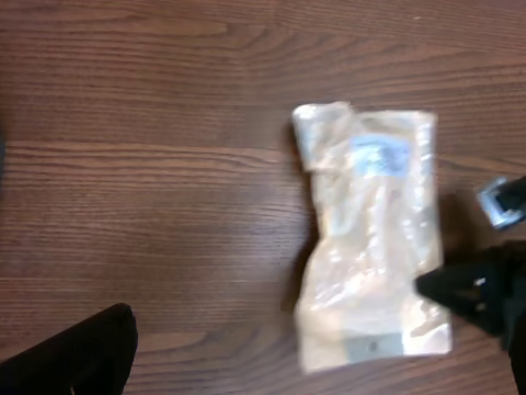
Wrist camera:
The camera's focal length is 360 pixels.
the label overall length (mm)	54
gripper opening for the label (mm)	36
